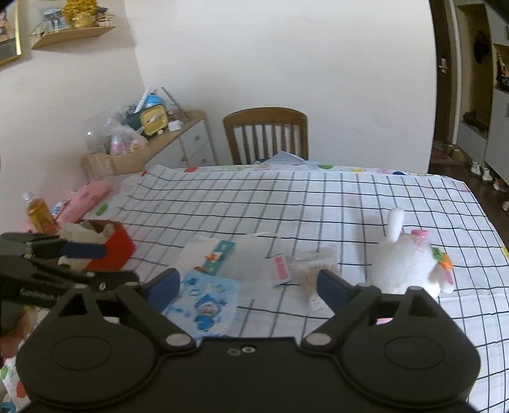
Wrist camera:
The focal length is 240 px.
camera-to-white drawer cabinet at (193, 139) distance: 115 centimetres
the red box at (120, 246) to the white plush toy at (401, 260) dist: 46 centimetres
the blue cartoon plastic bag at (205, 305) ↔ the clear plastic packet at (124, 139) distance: 85 centimetres
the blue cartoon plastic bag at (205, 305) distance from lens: 29 centimetres
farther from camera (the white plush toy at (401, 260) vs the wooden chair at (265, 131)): the wooden chair
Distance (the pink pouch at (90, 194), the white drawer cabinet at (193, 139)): 62 centimetres
